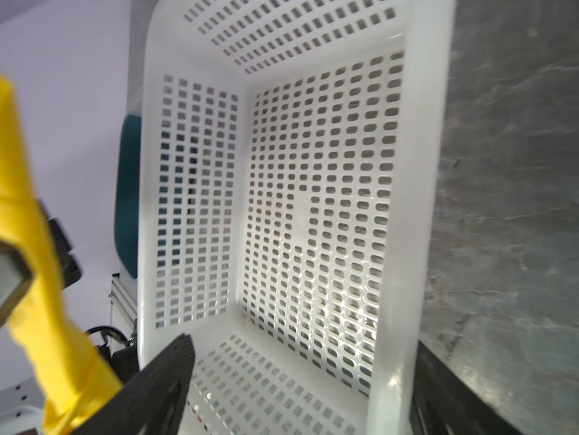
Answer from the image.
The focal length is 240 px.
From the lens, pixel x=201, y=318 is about 28 centimetres away.
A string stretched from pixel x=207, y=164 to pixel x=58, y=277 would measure 16 centimetres.
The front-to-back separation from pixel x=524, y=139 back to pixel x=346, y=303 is 7 centimetres.
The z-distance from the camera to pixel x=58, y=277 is 13 centimetres.
